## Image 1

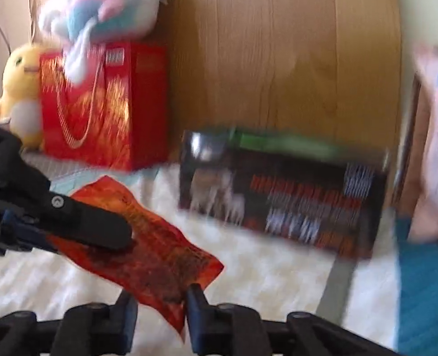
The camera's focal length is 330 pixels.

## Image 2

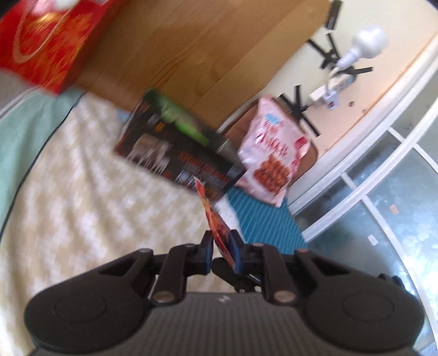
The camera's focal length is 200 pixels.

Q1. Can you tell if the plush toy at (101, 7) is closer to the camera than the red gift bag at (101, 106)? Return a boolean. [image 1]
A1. True

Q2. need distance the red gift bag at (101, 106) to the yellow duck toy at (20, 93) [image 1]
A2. 18.8 cm

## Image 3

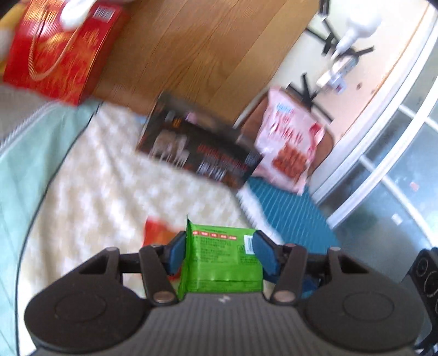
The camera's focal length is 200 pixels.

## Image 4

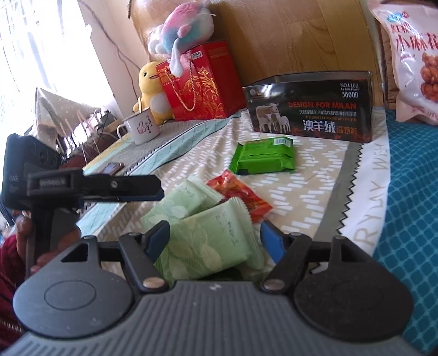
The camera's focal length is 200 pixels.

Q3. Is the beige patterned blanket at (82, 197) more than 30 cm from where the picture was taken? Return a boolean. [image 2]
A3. False

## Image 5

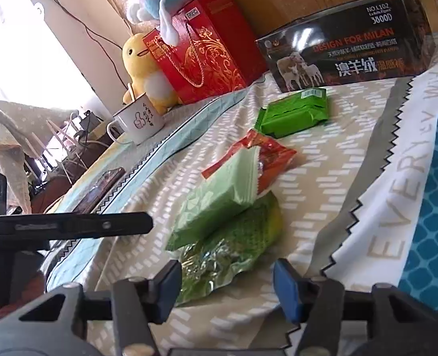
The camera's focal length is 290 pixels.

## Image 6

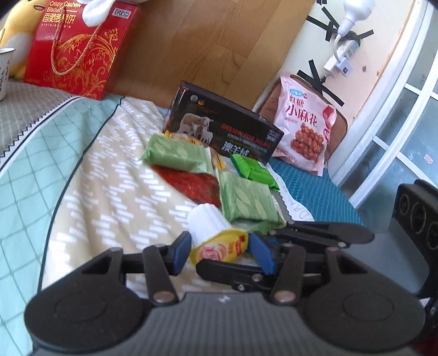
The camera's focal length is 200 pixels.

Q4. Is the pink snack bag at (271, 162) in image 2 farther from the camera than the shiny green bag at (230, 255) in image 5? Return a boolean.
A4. True

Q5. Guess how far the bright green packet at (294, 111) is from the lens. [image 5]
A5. 27.1 cm

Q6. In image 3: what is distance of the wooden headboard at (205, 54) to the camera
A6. 36.5 cm

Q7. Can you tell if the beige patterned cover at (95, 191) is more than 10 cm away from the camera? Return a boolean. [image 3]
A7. True

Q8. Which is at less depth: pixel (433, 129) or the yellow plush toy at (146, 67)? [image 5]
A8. Pixel (433, 129)

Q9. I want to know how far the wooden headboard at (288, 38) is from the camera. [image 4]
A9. 35.3 cm

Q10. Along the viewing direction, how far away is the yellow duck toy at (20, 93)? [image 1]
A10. 51.4 cm

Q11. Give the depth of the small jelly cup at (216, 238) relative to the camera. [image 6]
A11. 13.5 cm

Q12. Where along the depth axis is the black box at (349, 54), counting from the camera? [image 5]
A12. 27.9 cm

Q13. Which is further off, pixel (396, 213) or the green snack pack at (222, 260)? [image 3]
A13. Pixel (396, 213)

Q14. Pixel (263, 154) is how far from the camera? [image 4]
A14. 23.3 cm

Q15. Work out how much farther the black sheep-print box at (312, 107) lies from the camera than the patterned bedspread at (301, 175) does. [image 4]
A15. 3.7 cm

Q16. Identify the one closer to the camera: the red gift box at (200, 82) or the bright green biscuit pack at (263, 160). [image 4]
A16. The bright green biscuit pack

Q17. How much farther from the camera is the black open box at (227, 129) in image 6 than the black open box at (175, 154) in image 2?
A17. 4.8 cm

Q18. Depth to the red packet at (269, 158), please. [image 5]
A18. 24.2 cm

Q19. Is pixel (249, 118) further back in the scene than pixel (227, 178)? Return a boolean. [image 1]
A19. True

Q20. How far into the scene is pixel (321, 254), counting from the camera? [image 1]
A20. 27.4 cm

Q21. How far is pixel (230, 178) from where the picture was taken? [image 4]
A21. 21.2 cm

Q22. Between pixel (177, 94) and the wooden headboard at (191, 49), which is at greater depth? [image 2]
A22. Pixel (177, 94)

